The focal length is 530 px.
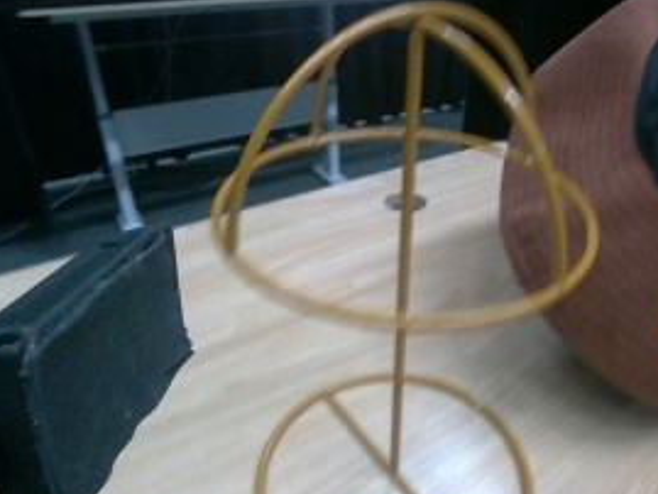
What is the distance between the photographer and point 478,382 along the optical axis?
373 mm

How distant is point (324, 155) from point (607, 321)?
1.862 meters

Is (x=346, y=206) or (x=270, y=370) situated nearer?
(x=270, y=370)

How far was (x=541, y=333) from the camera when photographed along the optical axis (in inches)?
16.23

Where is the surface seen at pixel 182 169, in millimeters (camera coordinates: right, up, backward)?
(-586, 313, -2195)

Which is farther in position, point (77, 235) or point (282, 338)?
point (77, 235)

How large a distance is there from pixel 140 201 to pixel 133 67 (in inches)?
18.24

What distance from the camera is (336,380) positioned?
385mm

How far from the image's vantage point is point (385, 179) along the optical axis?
676mm

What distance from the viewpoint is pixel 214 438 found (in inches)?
13.72

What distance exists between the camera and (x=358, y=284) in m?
0.483

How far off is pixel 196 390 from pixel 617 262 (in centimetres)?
28.8

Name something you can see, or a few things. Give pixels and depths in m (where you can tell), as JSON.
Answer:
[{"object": "wire stand", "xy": [404, 267]}, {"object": "table", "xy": [262, 404], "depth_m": 0.371}]

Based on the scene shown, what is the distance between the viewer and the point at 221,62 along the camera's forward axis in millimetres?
1971

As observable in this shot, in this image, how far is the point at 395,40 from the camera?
2471 mm

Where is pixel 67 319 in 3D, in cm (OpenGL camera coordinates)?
(-3.2, -0.9, -6.8)

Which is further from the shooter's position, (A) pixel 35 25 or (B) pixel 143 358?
(A) pixel 35 25

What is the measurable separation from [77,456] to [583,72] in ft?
1.155
